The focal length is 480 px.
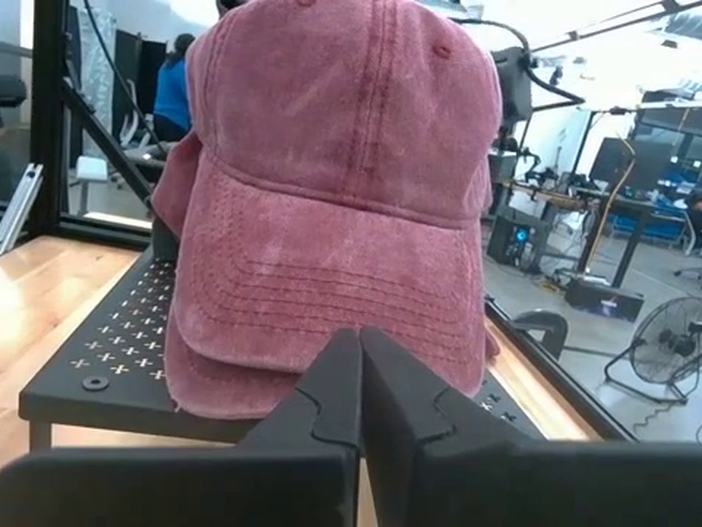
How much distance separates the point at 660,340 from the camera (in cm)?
283.6

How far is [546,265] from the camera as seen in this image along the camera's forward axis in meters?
4.97

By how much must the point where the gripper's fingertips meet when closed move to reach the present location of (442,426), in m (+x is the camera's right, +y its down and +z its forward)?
(0.011, 0.002, -0.046)

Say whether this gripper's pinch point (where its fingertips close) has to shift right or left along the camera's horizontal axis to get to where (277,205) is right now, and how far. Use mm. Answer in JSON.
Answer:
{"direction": "left", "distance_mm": 30}

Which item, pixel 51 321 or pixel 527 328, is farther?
pixel 527 328

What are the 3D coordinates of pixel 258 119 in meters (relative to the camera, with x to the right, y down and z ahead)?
(-0.035, -0.054, 0.177)

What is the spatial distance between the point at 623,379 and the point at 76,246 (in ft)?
10.38

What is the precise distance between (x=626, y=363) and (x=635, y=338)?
0.35 m

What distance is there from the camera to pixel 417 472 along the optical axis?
64 mm

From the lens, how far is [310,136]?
0.595ft

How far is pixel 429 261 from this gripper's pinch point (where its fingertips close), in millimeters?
85

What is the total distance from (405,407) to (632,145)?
5010mm

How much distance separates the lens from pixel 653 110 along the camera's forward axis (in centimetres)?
518.3

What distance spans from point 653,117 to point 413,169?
607.9 cm

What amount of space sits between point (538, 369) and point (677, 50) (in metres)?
5.80

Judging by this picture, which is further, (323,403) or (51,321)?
(51,321)

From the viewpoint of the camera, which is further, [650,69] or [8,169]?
[650,69]

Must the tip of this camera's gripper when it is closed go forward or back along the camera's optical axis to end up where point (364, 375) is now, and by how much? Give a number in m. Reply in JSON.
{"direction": "back", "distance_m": 0.025}

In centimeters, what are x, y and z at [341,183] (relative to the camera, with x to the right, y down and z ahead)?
(-0.4, -3.1, 18.6)

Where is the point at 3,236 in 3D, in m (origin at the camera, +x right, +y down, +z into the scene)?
(-0.472, -0.037, 0.603)

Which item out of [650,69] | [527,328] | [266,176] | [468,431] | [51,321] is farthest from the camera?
[650,69]

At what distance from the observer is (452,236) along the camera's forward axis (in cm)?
19.7

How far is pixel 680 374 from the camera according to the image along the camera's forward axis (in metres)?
2.85

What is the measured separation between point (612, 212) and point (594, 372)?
199.2 cm

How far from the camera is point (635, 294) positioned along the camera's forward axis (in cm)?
423.7

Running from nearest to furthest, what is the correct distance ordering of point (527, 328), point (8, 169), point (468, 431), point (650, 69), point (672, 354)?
point (468, 431)
point (527, 328)
point (8, 169)
point (672, 354)
point (650, 69)

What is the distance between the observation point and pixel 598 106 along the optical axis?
5259mm
